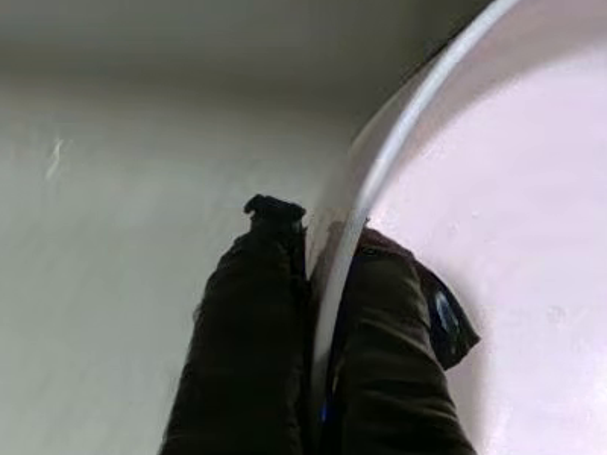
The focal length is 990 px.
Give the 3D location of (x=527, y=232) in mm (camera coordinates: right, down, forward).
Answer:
(40, 1, 185)

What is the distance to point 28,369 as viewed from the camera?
0.39 m

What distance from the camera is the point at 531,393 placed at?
0.19 metres

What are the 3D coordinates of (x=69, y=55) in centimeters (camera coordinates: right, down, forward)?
(-9.1, -6.7, 39.0)

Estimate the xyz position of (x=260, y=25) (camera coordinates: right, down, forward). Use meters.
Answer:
(-0.017, -0.076, 0.385)

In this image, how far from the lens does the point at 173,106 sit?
0.41 m

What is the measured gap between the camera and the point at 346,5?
14.83 inches

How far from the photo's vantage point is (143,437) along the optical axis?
0.38 m

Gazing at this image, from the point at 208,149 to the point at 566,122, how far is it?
10.09 inches

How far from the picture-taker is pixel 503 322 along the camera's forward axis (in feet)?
0.61

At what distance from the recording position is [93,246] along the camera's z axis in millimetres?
424

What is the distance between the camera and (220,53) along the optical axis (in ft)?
1.30

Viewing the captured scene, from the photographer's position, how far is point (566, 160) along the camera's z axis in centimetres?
18.5
